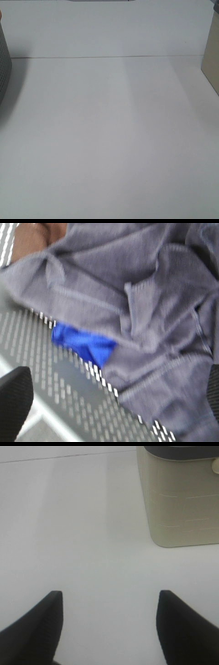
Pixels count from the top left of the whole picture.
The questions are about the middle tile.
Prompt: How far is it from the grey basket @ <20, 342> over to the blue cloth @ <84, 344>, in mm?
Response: approx. 76 mm

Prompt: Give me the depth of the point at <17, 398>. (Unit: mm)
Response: approx. 107 mm

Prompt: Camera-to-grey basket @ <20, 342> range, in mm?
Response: approx. 278 mm

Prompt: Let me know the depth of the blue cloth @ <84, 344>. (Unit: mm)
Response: approx. 299 mm

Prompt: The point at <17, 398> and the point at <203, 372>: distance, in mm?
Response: approx. 198 mm

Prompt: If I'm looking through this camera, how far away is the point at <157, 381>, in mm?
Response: approx. 260 mm

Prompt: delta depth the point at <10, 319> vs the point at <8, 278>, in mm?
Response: approx. 44 mm

